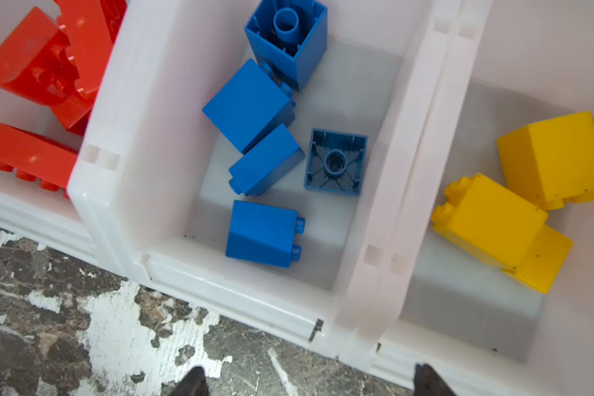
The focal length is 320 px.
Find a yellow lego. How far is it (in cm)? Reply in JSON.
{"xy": [550, 154], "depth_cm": 16.3}
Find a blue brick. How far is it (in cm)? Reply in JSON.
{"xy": [287, 47], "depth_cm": 17.7}
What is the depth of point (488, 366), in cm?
16.3
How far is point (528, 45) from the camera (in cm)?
15.5
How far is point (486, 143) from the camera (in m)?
0.197
